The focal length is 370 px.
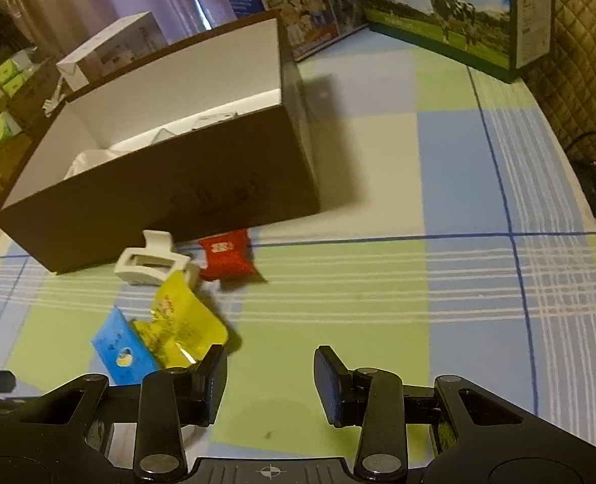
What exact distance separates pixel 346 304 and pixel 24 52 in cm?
165.7

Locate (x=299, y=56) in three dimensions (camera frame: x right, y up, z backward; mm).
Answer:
(7, 291, -545)

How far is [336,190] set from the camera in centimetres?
36.4

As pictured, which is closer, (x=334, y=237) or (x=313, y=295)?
(x=313, y=295)

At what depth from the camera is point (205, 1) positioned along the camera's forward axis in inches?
51.35

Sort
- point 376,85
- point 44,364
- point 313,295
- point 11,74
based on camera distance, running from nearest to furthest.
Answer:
point 313,295 < point 44,364 < point 376,85 < point 11,74

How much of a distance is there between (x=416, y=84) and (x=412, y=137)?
11.3 cm

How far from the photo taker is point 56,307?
0.375 m

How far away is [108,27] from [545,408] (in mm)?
910

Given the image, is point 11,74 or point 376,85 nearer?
point 376,85

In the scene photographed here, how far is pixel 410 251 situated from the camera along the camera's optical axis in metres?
0.303

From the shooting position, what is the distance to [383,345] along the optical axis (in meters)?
0.261

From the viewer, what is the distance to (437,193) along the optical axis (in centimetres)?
33.0

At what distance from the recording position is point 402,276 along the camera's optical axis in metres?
0.291

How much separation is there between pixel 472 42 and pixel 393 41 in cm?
15.4

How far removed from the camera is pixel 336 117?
0.437 meters

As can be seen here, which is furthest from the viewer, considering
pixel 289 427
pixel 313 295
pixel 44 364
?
pixel 44 364

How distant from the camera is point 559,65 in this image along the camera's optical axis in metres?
0.472

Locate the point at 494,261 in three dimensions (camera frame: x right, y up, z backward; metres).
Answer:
(0.158, -0.014, -0.275)

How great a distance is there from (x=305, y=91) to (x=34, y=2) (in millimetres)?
1818

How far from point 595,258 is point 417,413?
27.5 cm

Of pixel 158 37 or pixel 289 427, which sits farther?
pixel 158 37

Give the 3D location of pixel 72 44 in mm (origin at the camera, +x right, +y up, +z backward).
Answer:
(-1107, 1024, -1477)
